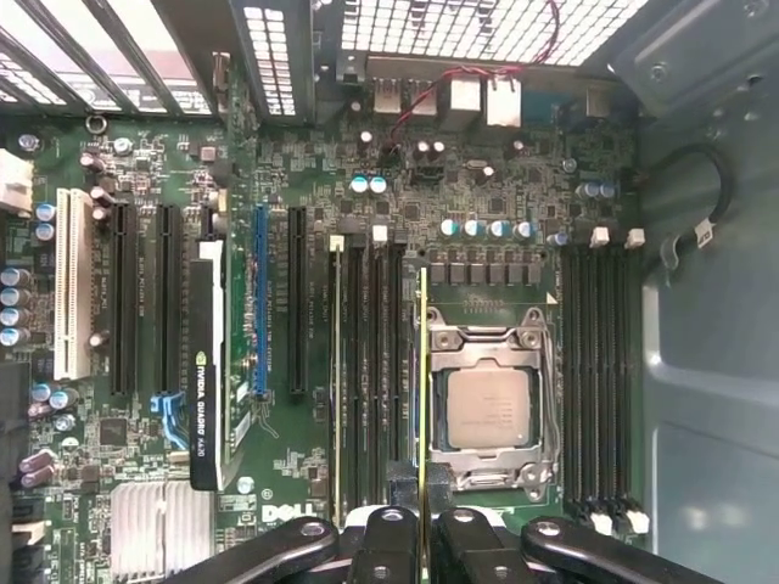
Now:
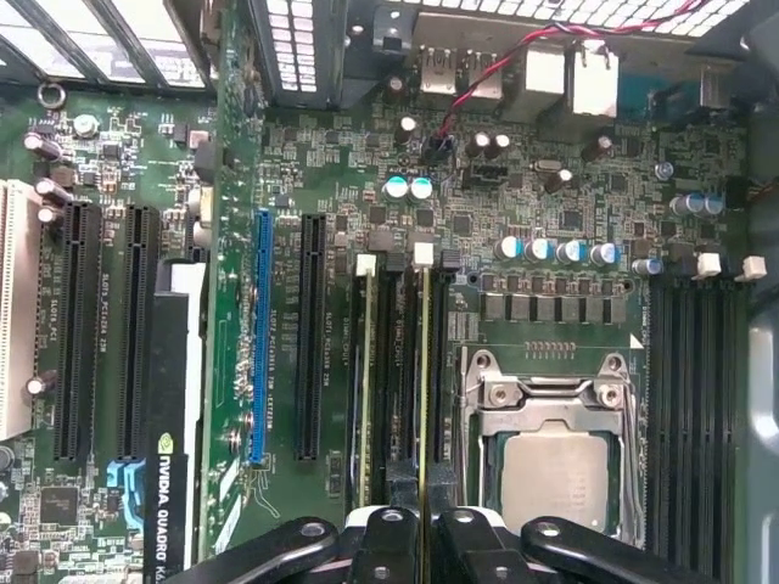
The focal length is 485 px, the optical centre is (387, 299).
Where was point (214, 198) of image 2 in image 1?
[228, 196]
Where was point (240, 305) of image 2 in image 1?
[245, 272]
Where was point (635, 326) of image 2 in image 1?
[550, 286]
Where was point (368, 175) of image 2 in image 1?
[338, 176]
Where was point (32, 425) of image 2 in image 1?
[91, 372]
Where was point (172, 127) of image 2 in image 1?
[187, 144]
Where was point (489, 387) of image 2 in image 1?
[436, 334]
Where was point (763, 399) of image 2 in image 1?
[653, 341]
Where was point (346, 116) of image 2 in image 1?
[320, 131]
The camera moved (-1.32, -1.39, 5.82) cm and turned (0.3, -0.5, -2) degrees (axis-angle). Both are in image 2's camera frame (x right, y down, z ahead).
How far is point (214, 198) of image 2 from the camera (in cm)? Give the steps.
Same point in image 1: (228, 196)
Lens distortion: small
Without the rotation = (228, 196) rotated by (-0.3, 0.5, 2) degrees = (236, 194)
Parallax in x = 236 - 214 = 22 px
Pixels from centre = 236 - 387 = -151 px
Depth = (focal length * move right - pixels from centre * move ahead) / parallax = (485 * (-1.32) - (-151) * 5.82) / 22 = (-640.2 - (-878.82)) / 22 = 238.62 / 22 = 10.8 cm
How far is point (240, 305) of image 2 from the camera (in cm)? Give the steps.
Same point in image 1: (245, 272)
Lens distortion: small
Without the rotation = (245, 272) rotated by (-0.3, 0.5, 2) degrees = (251, 270)
Parallax in y = 270 - 305 = -35 px
Pixels from centre = 270 - 299 = -29 px
Depth = (focal length * move down - pixels from centre * move ahead) / parallax = (485 * (-1.39) - (-29) * 5.82) / (-35) = (-674.15 - (-168.78)) / (-35) = -505.37 / (-35) = 14.4 cm
